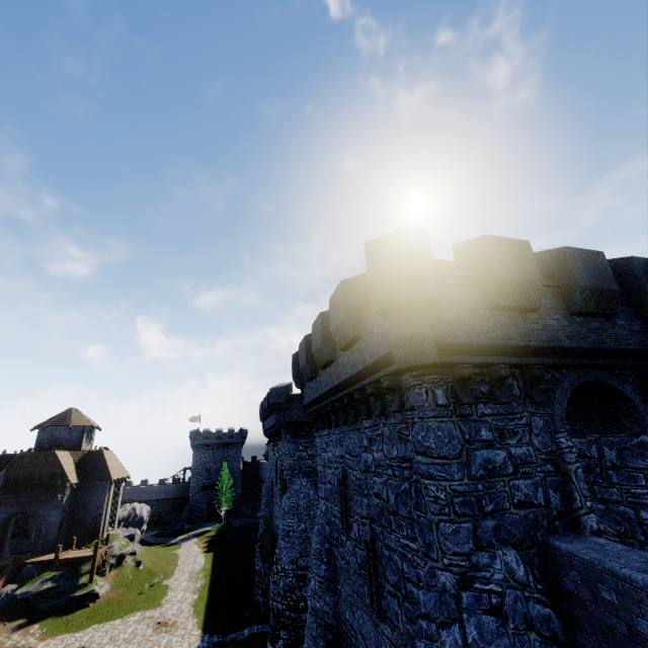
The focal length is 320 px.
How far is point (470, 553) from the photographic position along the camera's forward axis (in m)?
6.07

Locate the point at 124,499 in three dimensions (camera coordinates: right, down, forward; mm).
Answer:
(-39539, 34734, 64062)

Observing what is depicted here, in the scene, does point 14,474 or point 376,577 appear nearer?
point 376,577

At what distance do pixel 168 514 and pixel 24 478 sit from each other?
40904mm

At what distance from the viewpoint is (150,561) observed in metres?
37.2

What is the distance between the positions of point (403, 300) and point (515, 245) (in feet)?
11.1

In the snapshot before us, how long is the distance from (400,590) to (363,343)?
5884 millimetres

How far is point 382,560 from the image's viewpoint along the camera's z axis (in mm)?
8445

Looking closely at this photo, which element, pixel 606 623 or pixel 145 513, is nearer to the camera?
pixel 606 623

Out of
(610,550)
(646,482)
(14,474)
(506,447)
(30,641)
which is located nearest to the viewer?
(610,550)

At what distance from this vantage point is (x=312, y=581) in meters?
12.8

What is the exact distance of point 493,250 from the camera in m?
7.73

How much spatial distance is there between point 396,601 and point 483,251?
8.62m

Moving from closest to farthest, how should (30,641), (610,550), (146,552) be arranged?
(610,550) → (30,641) → (146,552)

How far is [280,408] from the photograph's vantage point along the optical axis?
81.7ft

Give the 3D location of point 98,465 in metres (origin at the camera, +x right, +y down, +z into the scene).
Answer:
(-25.49, 15.98, 36.66)

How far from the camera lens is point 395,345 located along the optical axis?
7.14 m

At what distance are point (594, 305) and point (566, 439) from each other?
11.6 feet

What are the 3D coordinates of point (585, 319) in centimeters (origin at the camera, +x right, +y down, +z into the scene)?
(686, -12, 849)

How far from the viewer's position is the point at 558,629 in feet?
18.6

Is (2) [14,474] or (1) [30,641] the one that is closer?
(1) [30,641]

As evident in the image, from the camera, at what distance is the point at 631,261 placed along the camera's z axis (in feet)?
30.3

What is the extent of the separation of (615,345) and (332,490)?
1026cm
